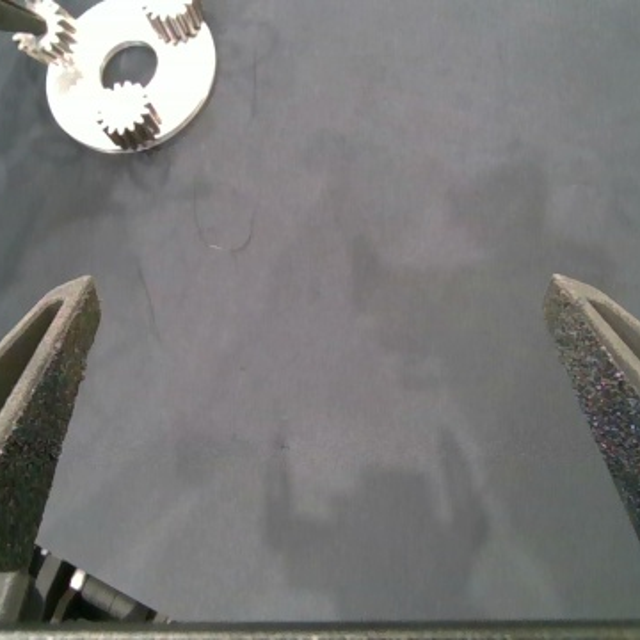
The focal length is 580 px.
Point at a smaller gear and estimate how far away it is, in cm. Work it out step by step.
Pixel: (127, 114)
Opposite edges: (112, 90), (143, 146)
Apparent span = sqrt((143 - 112)^2 + (146 - 90)^2) = 64 px
Real span: about 4.5 cm
Distance = focal length * real span / apparent span = 580 * 4.5 / 64 = 40.8 cm
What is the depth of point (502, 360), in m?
0.36
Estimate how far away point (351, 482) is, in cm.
35.8
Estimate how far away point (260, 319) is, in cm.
39.0
